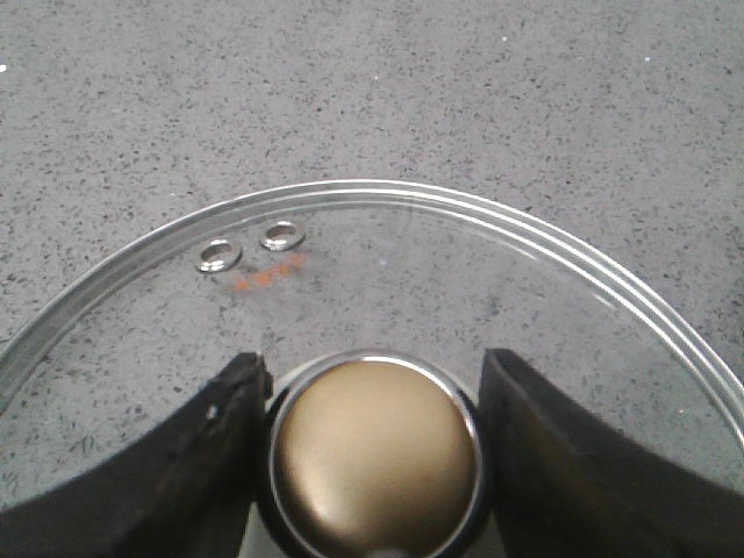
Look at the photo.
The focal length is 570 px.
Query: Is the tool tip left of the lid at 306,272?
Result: No
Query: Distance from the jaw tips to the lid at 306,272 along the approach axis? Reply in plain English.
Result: 4.0 inches ahead.
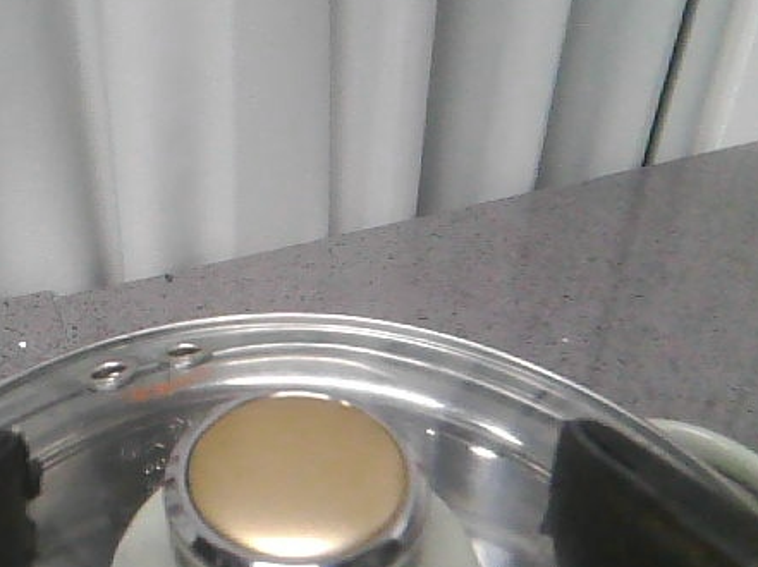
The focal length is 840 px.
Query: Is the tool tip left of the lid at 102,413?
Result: No
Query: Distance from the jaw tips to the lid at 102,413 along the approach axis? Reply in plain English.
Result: 5.1 inches ahead.
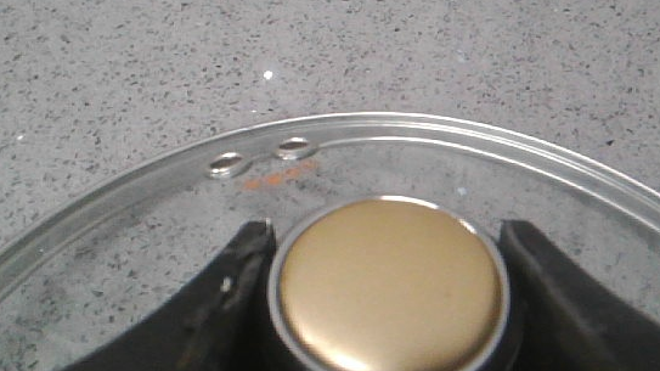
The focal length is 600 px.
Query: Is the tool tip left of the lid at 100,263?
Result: No
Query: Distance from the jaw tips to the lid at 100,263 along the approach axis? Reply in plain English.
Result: 3.0 inches ahead.
